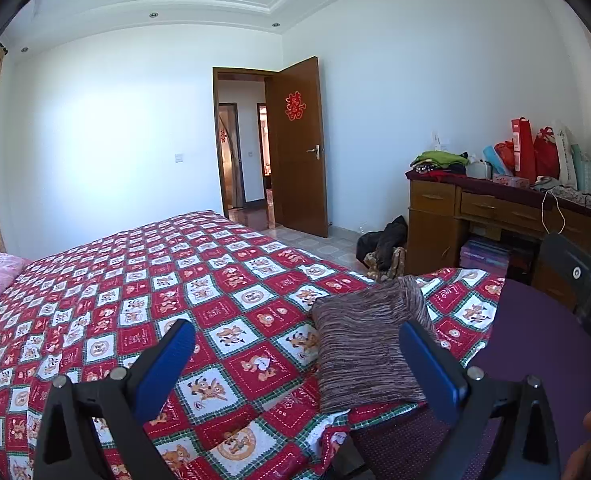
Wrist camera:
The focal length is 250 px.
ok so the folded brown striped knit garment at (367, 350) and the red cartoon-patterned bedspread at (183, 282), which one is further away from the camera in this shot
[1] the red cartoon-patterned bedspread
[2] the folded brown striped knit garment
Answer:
[1]
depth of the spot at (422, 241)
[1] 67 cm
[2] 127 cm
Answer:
[2]
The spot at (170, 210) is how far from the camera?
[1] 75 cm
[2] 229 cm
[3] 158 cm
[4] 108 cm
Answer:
[2]
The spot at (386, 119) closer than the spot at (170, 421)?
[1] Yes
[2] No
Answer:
[2]
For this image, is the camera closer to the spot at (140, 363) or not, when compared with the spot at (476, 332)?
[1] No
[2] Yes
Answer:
[2]
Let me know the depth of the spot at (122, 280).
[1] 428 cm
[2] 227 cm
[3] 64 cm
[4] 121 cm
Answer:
[3]
